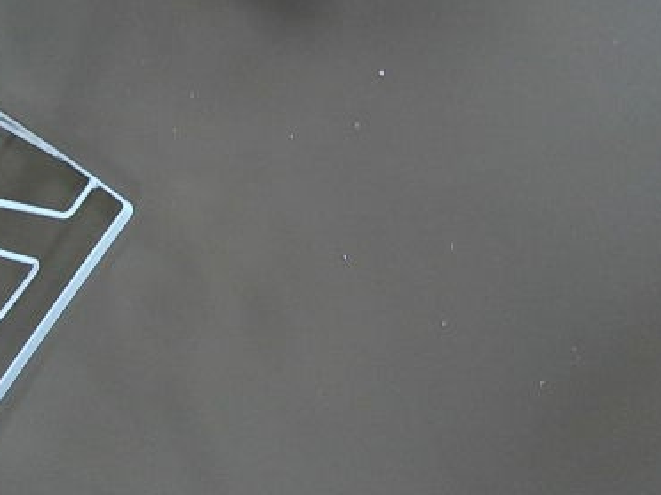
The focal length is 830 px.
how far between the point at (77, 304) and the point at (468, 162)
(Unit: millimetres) 240 mm.
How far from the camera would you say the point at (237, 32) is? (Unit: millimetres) 493 mm.
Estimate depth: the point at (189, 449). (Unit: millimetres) 465 mm.
